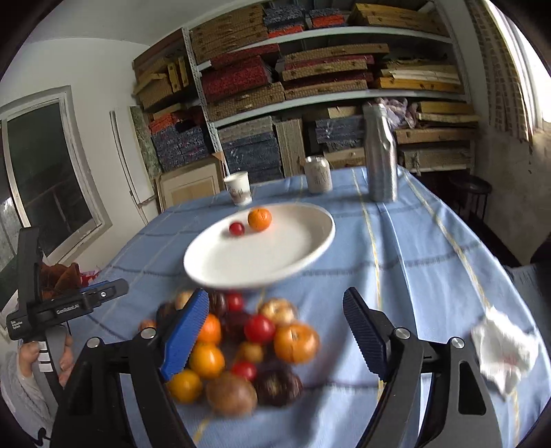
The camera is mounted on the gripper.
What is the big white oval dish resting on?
The patterned blue-grey tablecloth
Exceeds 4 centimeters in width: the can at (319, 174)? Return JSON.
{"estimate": true}
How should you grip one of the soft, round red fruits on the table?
Close your fingers gently around it so that you don't squash or bruise it.
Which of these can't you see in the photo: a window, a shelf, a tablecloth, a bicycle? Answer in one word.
Bicycle
